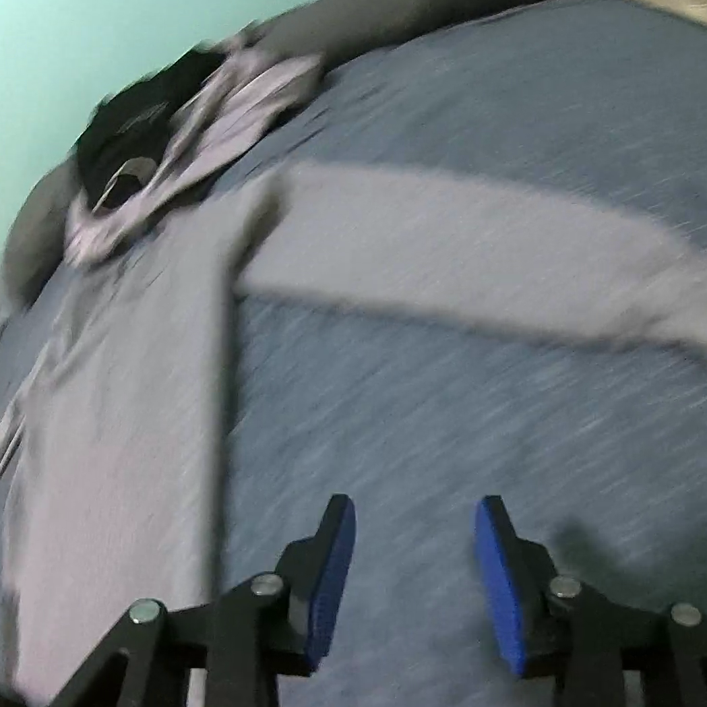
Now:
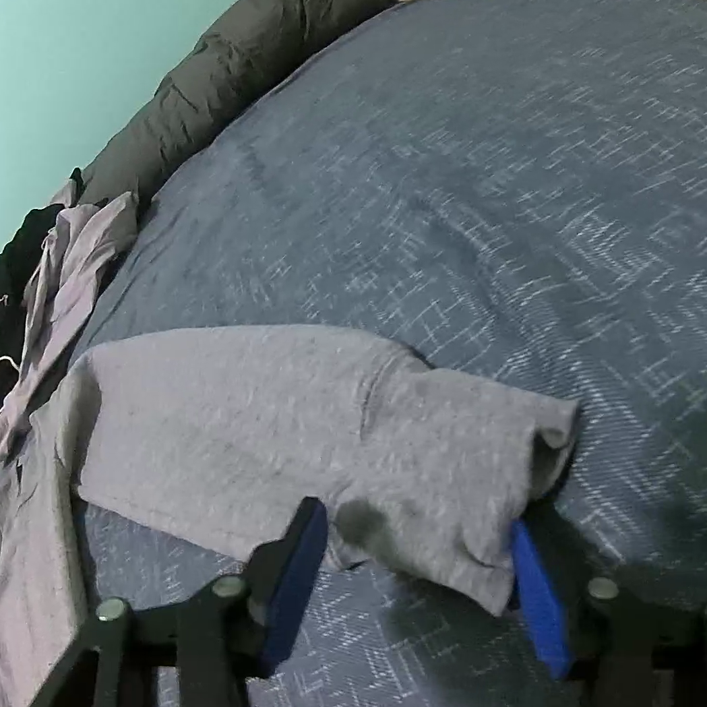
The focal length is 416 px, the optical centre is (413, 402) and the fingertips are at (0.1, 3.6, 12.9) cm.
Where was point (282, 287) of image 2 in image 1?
[540, 174]
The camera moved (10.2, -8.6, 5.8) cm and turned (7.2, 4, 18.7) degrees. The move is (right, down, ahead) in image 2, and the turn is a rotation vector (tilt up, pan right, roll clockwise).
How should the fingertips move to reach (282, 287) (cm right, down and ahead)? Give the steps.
Same point in image 1: (540, 174)
Lens distortion: too large to triangulate
Depth ≈ 23.9 cm
Right of the camera ≈ -8.0 cm
Down from the camera ≈ -7.1 cm
From the fingertips = (right, down, depth) - fingertips = (-8.0, -7.1, 23.9) - (0.1, 3.6, 12.9) = (-8.1, -10.7, 11.0) cm
Would the fingertips close on that exact spot? no
